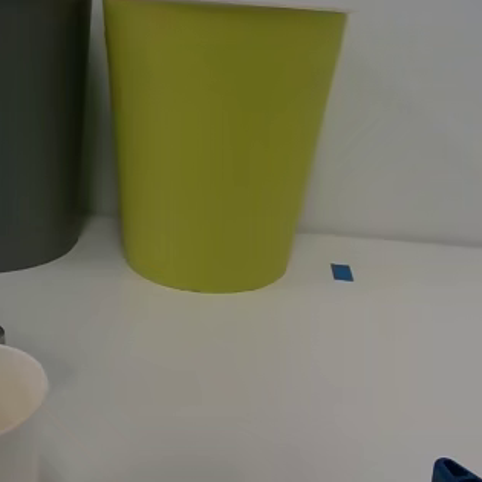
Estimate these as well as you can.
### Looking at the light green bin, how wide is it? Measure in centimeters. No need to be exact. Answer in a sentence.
I'd say 17 centimetres.

